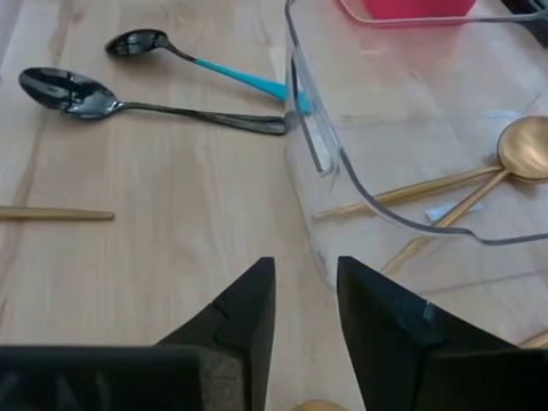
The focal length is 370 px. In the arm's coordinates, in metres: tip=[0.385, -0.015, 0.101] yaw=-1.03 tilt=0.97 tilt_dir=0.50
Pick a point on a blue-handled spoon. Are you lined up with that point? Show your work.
Blue-handled spoon: pixel (142, 40)
Where the gripper would land if lowered straight down: (277, 357)
Offset right in the picture: about -0.118 m
Offset up in the picture: about 0.255 m
Picture right, in the arm's axes = (cos(yaw), sin(yaw)) = (cos(-1.03), sin(-1.03)) = (0.515, -0.857)
Picture up, in the arm's axes = (-sin(yaw), cos(yaw)) = (0.857, 0.515)
Move = offset right * picture right + offset up * picture up = -0.118 * (0.515, -0.857) + 0.255 * (0.857, 0.515) = (0.158, 0.232) m
Goal = tip + move = (0.385, -0.015) + (0.158, 0.232) = (0.543, 0.217) m
Length of the move = sqrt(0.158^2 + 0.232^2) = 0.281 m
Lined up (within 0.02 m)? 0.281 >= 0.02, so no
